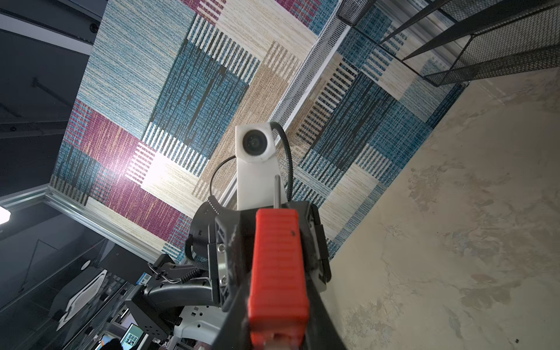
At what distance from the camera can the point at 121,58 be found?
1.890ft

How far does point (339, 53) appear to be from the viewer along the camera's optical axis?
0.566 meters

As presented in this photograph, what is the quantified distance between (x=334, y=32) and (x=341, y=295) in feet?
2.093

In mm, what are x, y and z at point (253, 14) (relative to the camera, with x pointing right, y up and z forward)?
(-64, 410, 545)

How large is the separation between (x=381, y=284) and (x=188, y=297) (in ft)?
1.280

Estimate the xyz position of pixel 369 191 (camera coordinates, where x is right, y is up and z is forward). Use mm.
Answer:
(308, -60, 660)

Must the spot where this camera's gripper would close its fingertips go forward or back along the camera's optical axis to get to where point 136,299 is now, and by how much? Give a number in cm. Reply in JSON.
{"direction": "forward", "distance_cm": 24.8}

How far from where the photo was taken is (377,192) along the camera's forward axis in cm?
65.9

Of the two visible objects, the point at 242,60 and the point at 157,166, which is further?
the point at 157,166

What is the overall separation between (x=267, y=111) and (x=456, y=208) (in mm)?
498

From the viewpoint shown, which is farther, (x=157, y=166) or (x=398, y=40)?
(x=157, y=166)

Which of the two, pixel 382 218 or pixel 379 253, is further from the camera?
pixel 382 218

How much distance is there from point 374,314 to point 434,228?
0.669ft

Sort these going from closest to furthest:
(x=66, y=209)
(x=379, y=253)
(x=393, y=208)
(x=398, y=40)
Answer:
(x=379, y=253)
(x=393, y=208)
(x=398, y=40)
(x=66, y=209)

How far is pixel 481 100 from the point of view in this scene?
451 mm

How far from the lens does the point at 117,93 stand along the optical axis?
600 millimetres

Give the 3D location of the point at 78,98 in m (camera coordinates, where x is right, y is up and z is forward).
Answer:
(-0.613, 0.215, 0.605)

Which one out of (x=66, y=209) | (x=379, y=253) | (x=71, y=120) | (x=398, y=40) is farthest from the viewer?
(x=66, y=209)

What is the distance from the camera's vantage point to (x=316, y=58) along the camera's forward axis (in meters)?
0.516

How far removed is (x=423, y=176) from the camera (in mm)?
484

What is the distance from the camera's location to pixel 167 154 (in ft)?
2.110

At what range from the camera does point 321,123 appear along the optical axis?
0.613 m

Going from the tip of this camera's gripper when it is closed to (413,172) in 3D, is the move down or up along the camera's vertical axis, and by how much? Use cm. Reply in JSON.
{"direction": "up", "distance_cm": 5.0}

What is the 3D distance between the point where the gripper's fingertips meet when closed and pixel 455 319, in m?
0.363

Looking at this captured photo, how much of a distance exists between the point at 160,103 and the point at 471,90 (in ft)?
2.801

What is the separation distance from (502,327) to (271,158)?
1.161 feet

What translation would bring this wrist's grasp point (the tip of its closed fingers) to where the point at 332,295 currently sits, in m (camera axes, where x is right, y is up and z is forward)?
(0.156, -0.271, 0.459)
